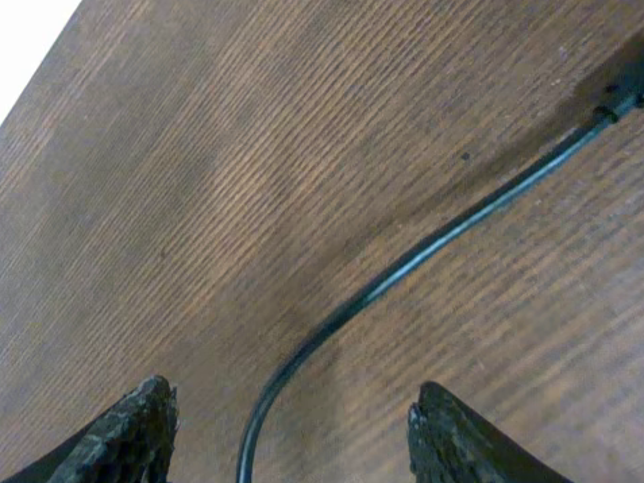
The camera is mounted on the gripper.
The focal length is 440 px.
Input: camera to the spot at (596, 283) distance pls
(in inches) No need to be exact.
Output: Approximately 5 in.
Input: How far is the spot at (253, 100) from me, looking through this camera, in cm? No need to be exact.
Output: 16 cm from the camera.
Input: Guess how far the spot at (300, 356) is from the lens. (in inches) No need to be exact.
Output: I'd say 6 in.
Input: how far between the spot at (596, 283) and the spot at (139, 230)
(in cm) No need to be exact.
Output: approx 16 cm
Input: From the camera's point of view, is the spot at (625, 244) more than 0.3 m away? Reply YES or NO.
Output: NO
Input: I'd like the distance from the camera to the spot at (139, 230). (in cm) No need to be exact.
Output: Depth: 18 cm.
